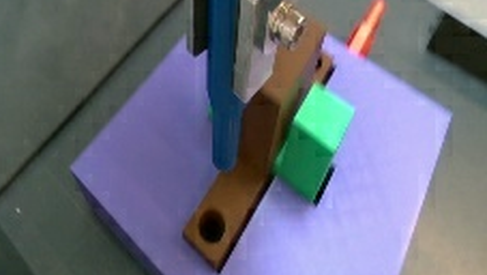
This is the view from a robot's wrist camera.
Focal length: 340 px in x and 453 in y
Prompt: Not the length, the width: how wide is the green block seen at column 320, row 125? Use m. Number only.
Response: 0.030

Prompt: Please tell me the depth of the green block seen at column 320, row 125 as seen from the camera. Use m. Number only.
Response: 0.216

